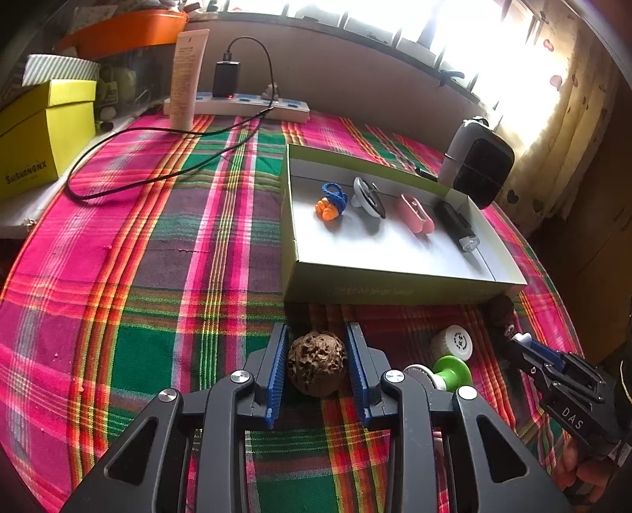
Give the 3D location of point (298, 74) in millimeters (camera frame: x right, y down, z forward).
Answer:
(-40, -446, 429)

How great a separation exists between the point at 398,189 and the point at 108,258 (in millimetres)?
282

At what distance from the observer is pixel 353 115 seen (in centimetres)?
51.9

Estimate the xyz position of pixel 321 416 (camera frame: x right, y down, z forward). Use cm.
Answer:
(0.3, 7.5, 10.6)

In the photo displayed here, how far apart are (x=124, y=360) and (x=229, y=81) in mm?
417

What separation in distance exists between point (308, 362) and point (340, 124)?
0.463 m

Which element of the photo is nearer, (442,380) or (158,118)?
(442,380)

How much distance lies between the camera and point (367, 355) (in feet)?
0.301

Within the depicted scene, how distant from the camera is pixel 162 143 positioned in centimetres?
22.4

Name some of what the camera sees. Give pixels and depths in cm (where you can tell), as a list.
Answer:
- brown wrinkled walnut [316,365]: 9.9 cm
- power strip [237,105]: 31.4 cm
- green box [395,291]: 14.4 cm
- yellow box [36,134]

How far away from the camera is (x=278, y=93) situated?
365 millimetres

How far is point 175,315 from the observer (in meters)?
0.117

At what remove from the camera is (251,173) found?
21.6cm

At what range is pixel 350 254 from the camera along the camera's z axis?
7.14 inches

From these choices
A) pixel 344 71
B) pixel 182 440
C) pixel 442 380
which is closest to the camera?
pixel 182 440

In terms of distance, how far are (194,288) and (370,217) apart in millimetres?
163

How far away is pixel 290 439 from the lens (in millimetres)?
95

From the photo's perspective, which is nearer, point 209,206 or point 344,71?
point 209,206
